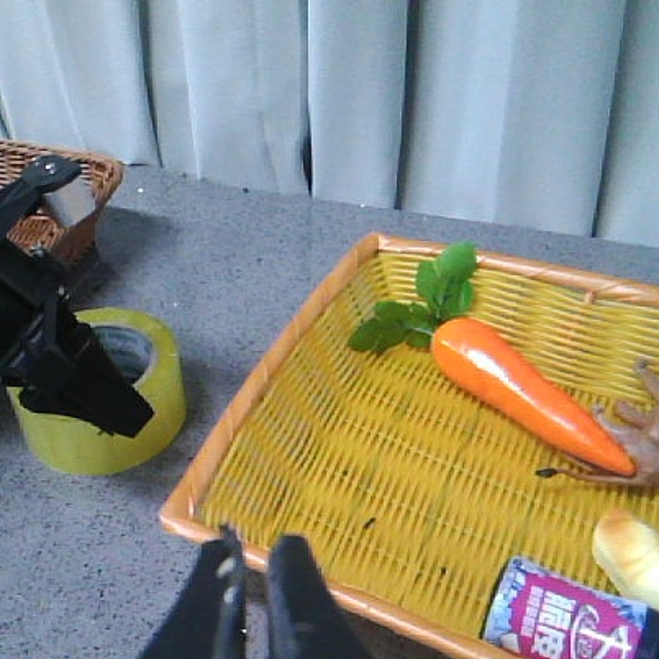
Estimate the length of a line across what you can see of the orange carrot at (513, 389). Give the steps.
True size ≈ 13.3 cm
Opposite edges: (440, 326), (609, 472)
Size in the image = √((609 - 440)² + (472 - 326)²) = 223 px
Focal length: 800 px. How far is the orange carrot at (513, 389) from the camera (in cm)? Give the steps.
Distance from the camera = focal length · true size / size in the image = 800 · 13.3 / 223 = 47.7 cm
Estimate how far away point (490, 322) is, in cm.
54.5
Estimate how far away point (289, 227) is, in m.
0.71
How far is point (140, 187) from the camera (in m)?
0.78
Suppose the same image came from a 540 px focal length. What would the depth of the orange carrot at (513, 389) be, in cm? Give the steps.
Distance from the camera = focal length · true size / size in the image = 540 · 13.3 / 223 = 32.2 cm
